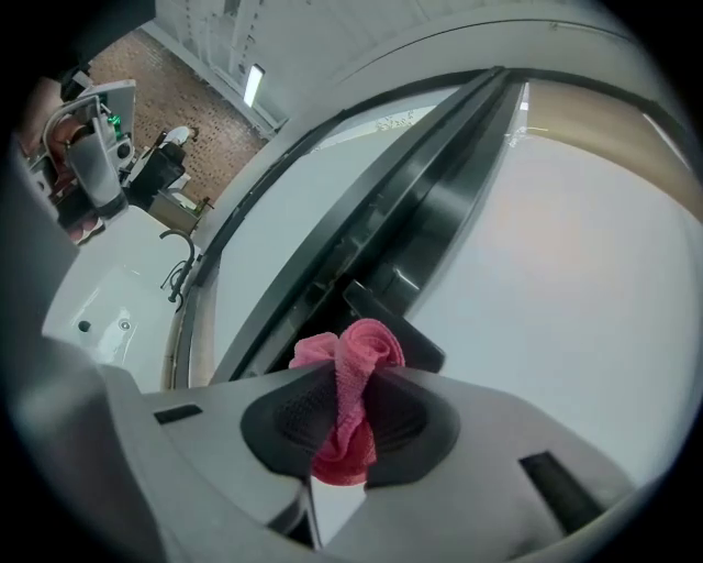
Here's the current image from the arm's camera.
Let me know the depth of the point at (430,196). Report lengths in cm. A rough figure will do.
22 cm
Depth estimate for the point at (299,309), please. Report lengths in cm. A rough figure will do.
20 cm
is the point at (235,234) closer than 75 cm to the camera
No
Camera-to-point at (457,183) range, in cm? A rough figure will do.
21 cm
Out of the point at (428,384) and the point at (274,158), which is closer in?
The point at (428,384)
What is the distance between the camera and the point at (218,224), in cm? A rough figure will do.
181 cm
